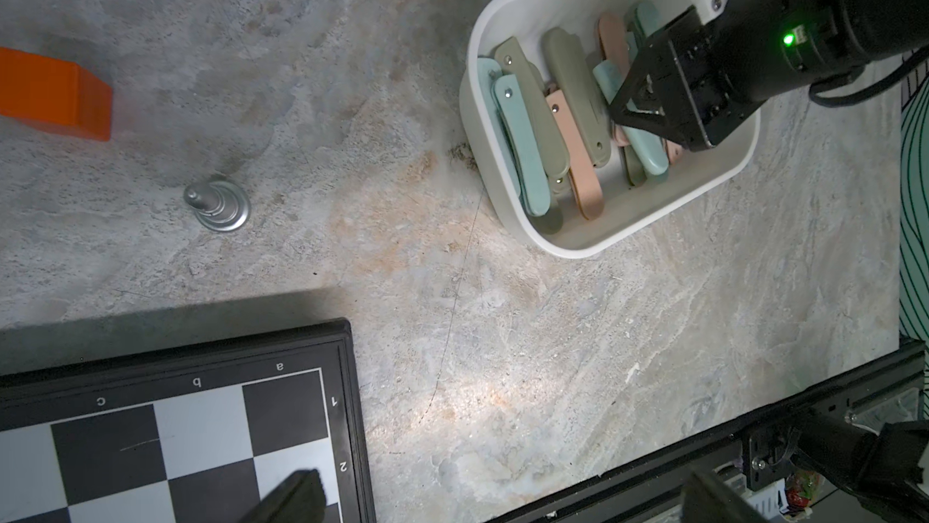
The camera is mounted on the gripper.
[request] Gripper-to-silver chess pawn located at [217, 209] alignment offset, please. No need to be exact. Write numbers in words.
[reply] Fifteen centimetres to the left; three centimetres up.
[request] What advance is still needed to bring the fingertips level with the box located at [605, 238]? No need to be exact. Write numbers in words.
[reply] Eighteen centimetres.
[request] Within 5 centimetres, is the end effector aimed at the box located at [605, 238]?
[reply] No.
[request] remaining gripper advance to the silver chess pawn located at [217, 209]? No need to be exact. Write numbers in words.
[reply] Thirteen centimetres.
